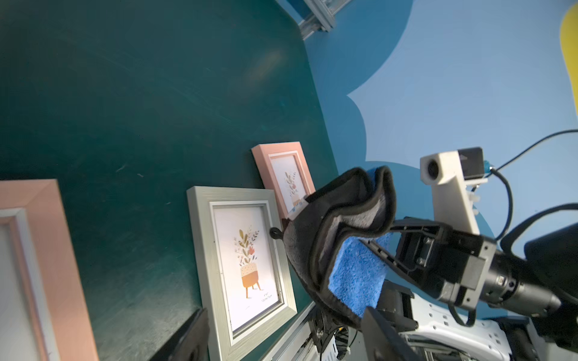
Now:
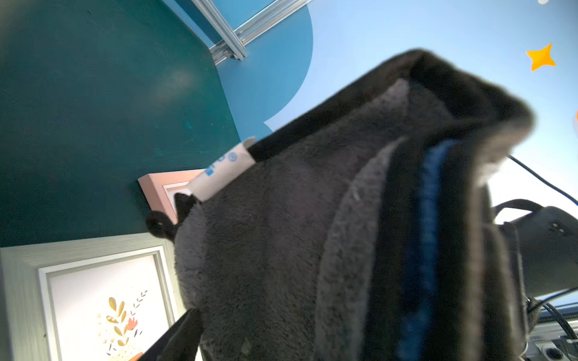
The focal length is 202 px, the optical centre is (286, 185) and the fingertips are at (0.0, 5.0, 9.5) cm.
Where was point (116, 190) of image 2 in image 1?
[239, 156]
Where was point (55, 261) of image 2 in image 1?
[216, 199]
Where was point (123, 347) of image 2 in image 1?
[247, 264]
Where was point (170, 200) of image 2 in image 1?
[271, 166]
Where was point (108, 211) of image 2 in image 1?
[235, 170]
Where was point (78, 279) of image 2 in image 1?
[226, 213]
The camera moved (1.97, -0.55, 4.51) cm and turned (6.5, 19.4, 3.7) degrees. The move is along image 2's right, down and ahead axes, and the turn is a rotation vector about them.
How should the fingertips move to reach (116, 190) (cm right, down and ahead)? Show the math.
Same point in image 1: (239, 156)
Lens distortion: small
Corrected for the turn = (239, 156) rotated by (-6.5, -19.4, -3.7) degrees = (157, 183)
Parallax in x = 157 - 116 = 41 px
Pixels from centre = 157 - 286 = -129 px
Depth = (focal length · move right - pixels from centre · move ahead) / parallax = (202 · 1.97 - (-129) · 4.51) / 41 = (397.94 - (-581.79)) / 41 = 979.73 / 41 = 23.9 cm
Right of the camera = (x - centre x) · depth / focal length = (116 - 286) · 23.9 / 202 = -20.1 cm
Down from the camera = (y - centre y) · depth / focal length = (190 - 185) · 23.9 / 202 = 0.6 cm
Offset = (right, down, depth) - fingertips = (-20.1, 0.6, 23.9) - (0.0, 5.0, 9.5) = (-20.1, -4.4, 14.4) cm
Between the fingers? no
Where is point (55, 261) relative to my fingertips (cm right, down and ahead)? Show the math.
Same point in image 1: (216, 199)
Lens distortion: small
Corrected for the turn = (216, 199) rotated by (-6.5, -19.4, -3.7) degrees = (125, 236)
Parallax in x = 125 - 55 = 70 px
Pixels from centre = 125 - 286 = -161 px
Depth = (focal length · move right - pixels from centre · move ahead) / parallax = (202 · 1.97 - (-161) · 4.51) / 70 = (397.94 - (-726.11)) / 70 = 1124.05 / 70 = 16.1 cm
Right of the camera ≈ -18.5 cm
Down from the camera ≈ 5.6 cm
Offset = (right, down, depth) - fingertips = (-18.5, 5.6, 16.1) - (0.0, 5.0, 9.5) = (-18.5, 0.6, 6.6) cm
Between the fingers? no
